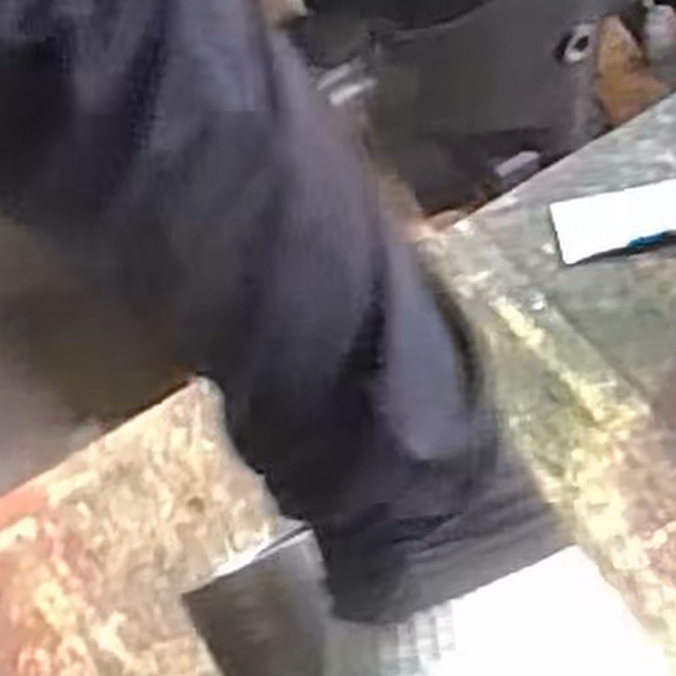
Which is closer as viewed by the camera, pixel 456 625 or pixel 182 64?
pixel 182 64

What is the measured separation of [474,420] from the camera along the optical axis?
0.35 m

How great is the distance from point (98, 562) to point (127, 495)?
0.05 m

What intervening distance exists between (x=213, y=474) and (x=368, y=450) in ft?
1.96

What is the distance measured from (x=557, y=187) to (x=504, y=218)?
4.8 centimetres

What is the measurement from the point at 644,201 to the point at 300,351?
708mm

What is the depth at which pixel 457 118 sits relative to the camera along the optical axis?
1402 millimetres

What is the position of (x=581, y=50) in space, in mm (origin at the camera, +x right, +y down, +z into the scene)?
(245, -289, 1339)

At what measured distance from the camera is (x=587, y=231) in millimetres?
989

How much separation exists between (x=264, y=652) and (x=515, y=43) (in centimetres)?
93.1

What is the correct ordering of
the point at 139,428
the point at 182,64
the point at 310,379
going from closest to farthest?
the point at 182,64
the point at 310,379
the point at 139,428

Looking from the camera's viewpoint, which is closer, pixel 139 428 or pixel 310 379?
pixel 310 379

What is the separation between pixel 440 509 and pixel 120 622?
561 mm

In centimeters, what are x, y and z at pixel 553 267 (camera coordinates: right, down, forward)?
(16.0, -5.2, 98.1)

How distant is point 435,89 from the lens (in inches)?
53.67

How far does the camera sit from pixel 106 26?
290 mm

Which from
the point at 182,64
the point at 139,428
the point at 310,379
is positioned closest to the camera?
the point at 182,64

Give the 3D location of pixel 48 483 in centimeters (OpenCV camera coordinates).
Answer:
(-19.7, 10.0, 92.8)

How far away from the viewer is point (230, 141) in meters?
0.31

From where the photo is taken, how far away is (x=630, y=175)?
1.01 meters

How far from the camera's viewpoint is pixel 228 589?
0.52 m

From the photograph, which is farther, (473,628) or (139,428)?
(139,428)

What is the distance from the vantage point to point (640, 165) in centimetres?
102.2
